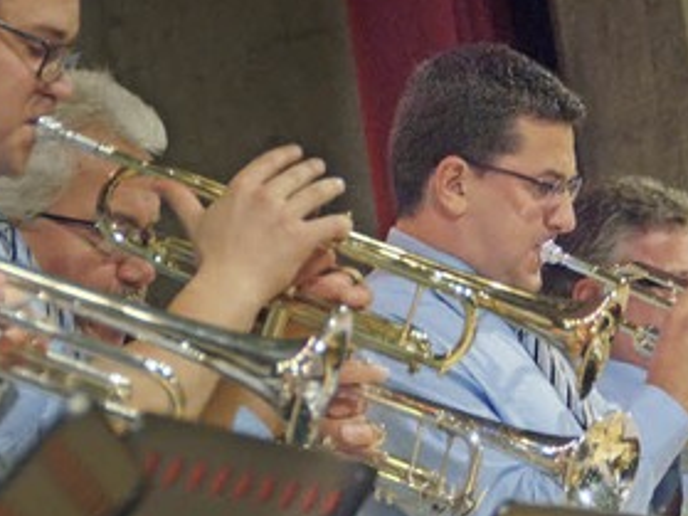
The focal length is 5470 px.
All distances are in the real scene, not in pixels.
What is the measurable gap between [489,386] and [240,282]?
7.86 ft

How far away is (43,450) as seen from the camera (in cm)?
530

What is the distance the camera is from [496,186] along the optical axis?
10.4 metres

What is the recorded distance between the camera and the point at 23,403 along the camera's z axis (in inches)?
280

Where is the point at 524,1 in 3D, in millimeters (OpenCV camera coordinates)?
(516, -736, 15696)

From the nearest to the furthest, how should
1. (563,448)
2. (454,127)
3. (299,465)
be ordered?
1. (299,465)
2. (563,448)
3. (454,127)

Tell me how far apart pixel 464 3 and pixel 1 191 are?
6193 millimetres

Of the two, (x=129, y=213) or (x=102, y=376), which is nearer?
(x=102, y=376)

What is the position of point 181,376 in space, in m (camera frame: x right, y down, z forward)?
(-0.20, 0.15, 6.88)

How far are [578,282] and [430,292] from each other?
1.47 meters

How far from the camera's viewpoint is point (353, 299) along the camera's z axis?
8047mm

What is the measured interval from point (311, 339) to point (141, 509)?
3.78ft

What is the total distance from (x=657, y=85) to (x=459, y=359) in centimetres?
601

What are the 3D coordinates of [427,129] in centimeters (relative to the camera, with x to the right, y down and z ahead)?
(16, -25, 1061)

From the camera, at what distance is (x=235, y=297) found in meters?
7.22

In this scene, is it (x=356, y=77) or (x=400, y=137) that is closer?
(x=400, y=137)

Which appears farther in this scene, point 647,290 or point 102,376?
point 647,290

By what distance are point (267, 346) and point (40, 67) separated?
111cm

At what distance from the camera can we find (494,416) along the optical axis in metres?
9.53

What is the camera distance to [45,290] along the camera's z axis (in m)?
6.52

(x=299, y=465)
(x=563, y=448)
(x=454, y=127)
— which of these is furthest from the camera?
(x=454, y=127)

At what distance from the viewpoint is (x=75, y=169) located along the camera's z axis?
354 inches

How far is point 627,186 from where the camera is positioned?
1204 cm
